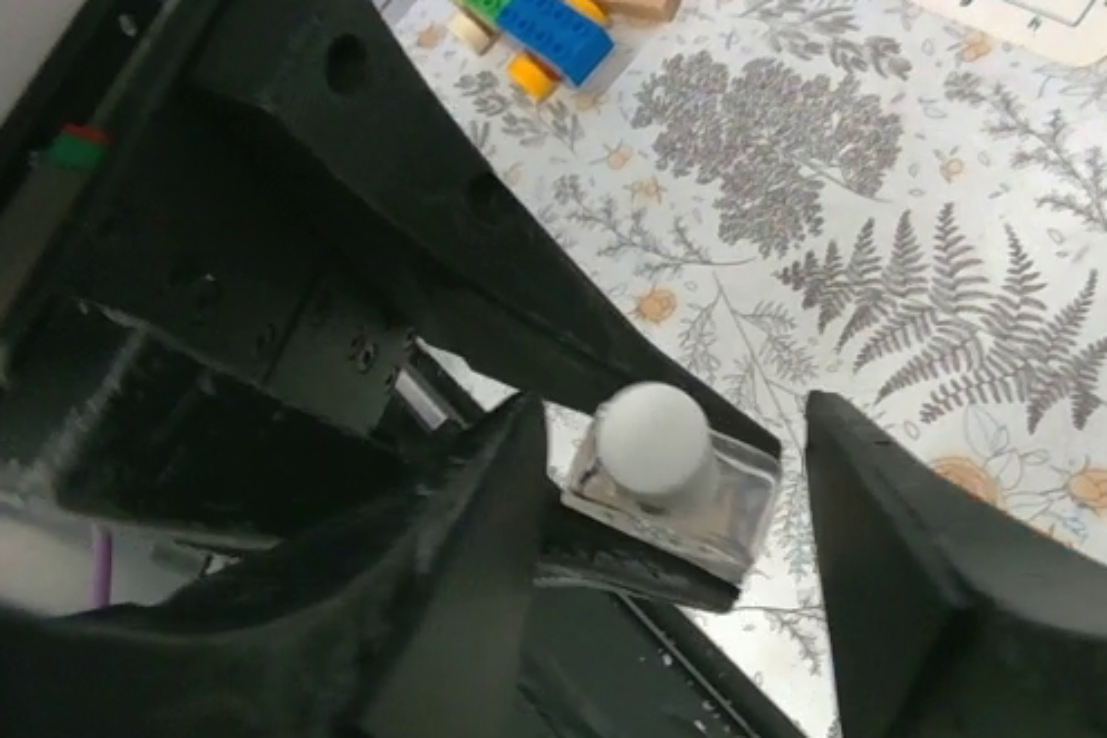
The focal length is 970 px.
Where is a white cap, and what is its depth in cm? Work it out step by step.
Pixel: (655, 440)
Opposite edges: (620, 390), (685, 486)
Span in the image = sqrt((685 - 620)^2 + (486 - 390)^2) = 116 px
Actual span: about 1.6 cm
Distance from the camera = focal length * actual span / span in the image = 970 * 1.6 / 116 = 13.4 cm
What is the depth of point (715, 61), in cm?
53.1
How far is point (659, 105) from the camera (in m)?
0.534
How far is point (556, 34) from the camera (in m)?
0.517
